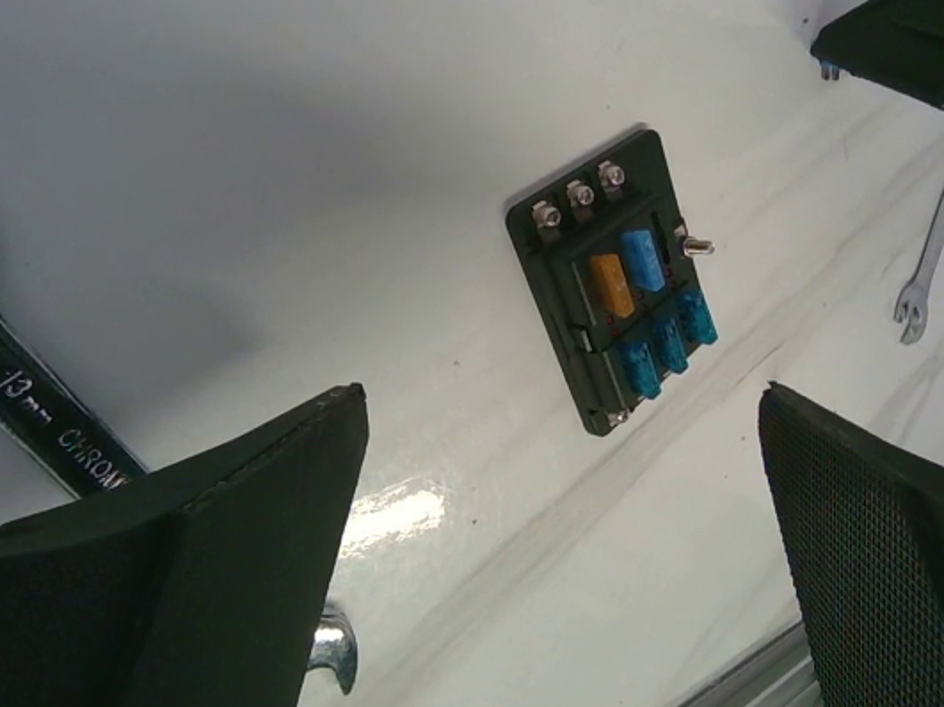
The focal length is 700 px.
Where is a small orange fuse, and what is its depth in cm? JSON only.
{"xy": [607, 270], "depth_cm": 19.7}
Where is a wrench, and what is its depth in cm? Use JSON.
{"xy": [911, 311], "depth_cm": 40.4}
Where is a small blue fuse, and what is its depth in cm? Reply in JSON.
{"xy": [639, 365], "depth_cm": 21.3}
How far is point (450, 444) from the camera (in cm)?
20.1
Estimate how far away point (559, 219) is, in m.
0.208
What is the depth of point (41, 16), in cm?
12.9
